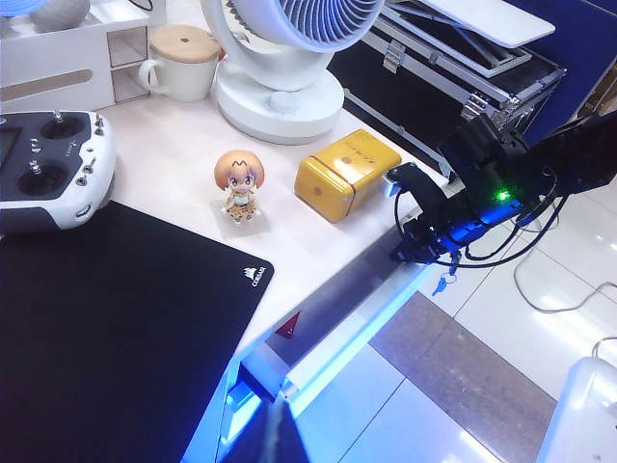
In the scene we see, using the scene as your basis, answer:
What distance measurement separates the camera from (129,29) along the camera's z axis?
1.936 ft

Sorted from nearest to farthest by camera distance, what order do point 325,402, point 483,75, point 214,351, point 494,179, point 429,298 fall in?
point 214,351
point 494,179
point 325,402
point 429,298
point 483,75

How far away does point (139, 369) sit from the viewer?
398 mm

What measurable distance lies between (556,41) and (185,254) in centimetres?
196.6

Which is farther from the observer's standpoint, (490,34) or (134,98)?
(490,34)

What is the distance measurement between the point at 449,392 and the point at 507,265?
630 millimetres

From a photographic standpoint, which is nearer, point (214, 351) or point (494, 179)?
point (214, 351)

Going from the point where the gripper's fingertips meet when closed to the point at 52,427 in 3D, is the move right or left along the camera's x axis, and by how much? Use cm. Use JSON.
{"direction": "left", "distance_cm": 20.3}

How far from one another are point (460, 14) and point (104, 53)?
1463mm

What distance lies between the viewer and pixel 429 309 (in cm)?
146.8

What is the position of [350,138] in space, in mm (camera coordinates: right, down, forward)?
(47, -133, 617)

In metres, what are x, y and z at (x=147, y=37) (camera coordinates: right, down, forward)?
(-0.237, -0.274, 0.617)

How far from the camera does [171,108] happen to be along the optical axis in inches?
26.43

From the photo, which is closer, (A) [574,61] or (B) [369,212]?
(B) [369,212]

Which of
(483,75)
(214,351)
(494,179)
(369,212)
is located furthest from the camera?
(483,75)

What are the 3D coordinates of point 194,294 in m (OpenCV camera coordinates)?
(-0.129, 0.065, 0.463)

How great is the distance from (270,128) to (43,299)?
367 millimetres

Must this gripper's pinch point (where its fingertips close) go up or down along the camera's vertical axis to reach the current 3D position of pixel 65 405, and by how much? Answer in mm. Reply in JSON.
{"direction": "down", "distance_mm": 106}

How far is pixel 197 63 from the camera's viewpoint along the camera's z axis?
0.64 metres

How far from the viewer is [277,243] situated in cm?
53.9

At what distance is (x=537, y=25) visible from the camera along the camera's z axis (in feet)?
5.78

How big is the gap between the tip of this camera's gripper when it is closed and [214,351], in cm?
35.2

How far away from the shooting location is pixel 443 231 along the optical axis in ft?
1.72

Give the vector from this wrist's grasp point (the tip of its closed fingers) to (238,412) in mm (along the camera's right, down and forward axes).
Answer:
(-108, 230, 561)

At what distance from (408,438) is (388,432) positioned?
0.05 m

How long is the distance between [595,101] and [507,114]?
1240 mm

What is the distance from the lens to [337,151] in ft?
1.93
